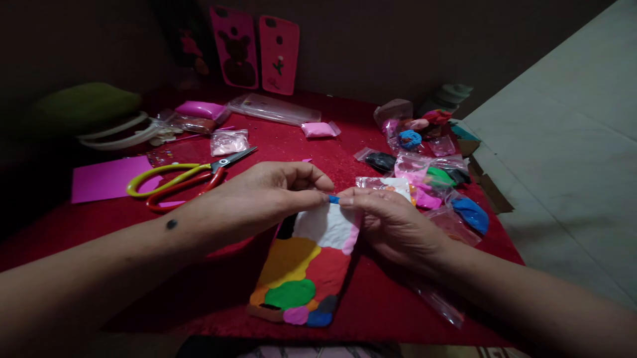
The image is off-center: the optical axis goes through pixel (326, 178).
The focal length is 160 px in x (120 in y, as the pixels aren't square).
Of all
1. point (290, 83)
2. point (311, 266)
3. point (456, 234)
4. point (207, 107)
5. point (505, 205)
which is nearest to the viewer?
point (311, 266)

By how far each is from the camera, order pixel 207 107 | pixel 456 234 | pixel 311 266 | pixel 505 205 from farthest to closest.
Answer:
pixel 505 205 > pixel 207 107 > pixel 456 234 > pixel 311 266

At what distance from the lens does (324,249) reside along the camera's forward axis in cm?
14.8

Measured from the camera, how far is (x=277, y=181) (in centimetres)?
11.9

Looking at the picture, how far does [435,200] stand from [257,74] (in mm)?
508

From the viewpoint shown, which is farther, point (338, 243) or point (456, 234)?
point (456, 234)

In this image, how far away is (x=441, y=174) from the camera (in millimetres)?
262

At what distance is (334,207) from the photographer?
155 millimetres

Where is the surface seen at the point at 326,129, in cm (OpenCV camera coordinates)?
(0.0, -12.9, 31.0)

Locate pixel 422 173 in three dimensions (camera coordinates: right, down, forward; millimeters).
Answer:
(160, -12, 265)

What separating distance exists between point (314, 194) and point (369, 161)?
187mm

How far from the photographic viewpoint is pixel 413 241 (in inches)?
4.87

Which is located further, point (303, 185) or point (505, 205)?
point (505, 205)

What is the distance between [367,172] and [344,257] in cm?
17.6

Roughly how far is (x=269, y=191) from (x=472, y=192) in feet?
1.166

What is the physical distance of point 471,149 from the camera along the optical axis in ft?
4.360

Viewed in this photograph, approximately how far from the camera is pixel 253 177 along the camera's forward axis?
109mm

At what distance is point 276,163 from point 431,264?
0.166m

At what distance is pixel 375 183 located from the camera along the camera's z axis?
0.831ft

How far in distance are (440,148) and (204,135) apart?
0.476m

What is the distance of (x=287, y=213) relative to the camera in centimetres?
10.3

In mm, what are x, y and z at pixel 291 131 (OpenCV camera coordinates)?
(-70, -124, 314)
